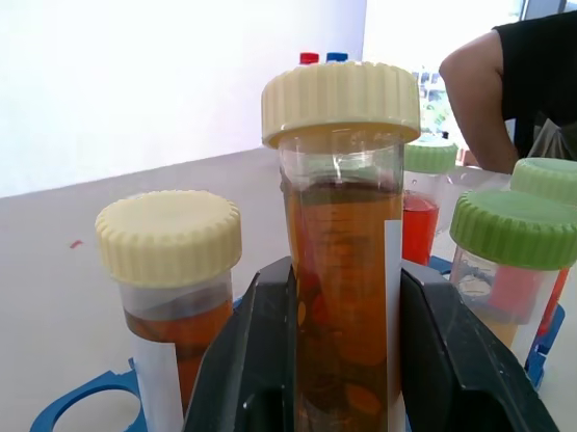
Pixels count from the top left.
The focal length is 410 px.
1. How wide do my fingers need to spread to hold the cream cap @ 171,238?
3.5 cm
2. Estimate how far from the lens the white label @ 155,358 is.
11.3 cm
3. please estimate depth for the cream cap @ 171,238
9.8 cm
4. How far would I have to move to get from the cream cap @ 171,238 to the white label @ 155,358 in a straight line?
3.7 cm
